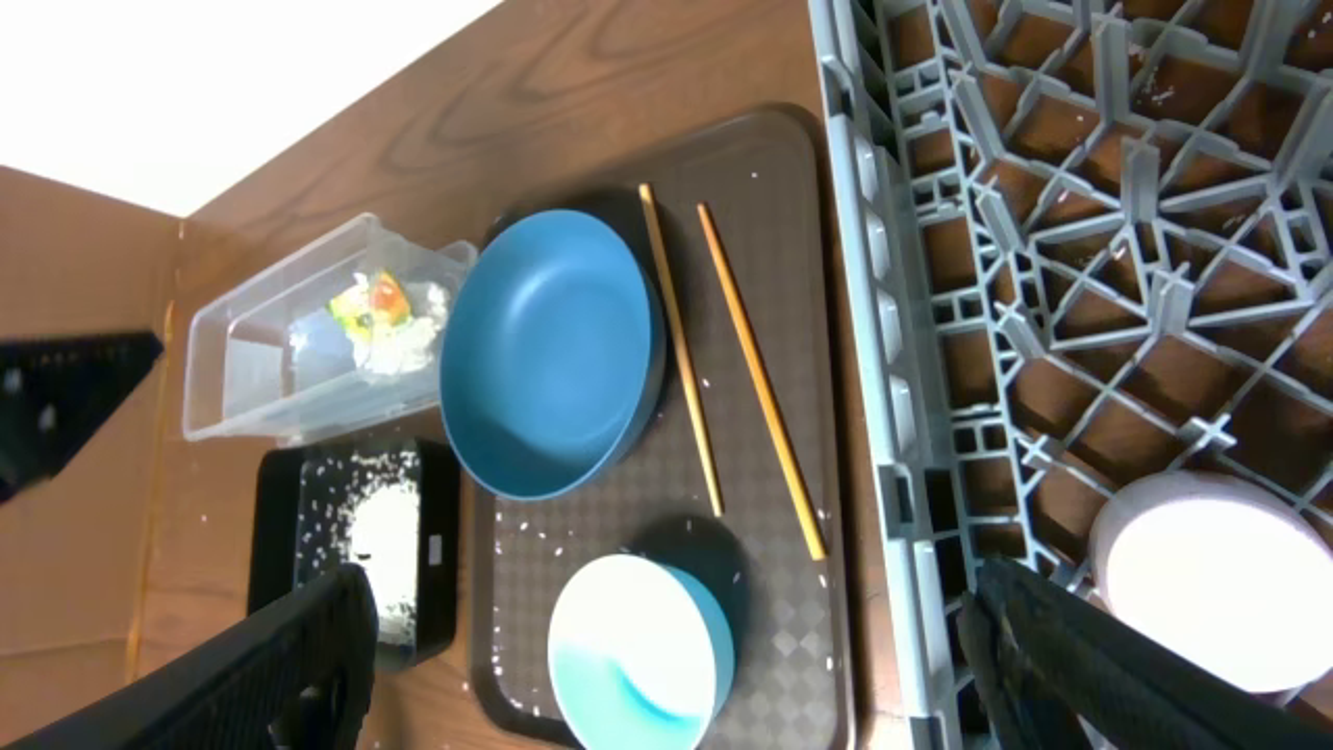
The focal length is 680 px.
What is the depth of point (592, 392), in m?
0.49
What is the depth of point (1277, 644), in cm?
19.2
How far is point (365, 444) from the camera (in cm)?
63.6
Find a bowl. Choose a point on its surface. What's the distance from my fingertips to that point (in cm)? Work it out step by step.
Where the fingertips would meet: pixel (658, 620), depth: about 9.5 cm
Bowl: pixel (552, 353), depth: about 51.6 cm
Ahead = object depth - fingertip depth = 51.6 - 9.5 = 42.1 cm
Right of the fingertips: about -8.1 cm
Down from the fingertips: about -4.9 cm
Total distance = sqrt(ahead^2 + right^2 + down^2) = sqrt(42.1^2 + (-8.1)^2 + (-4.9)^2) = 43.2 cm
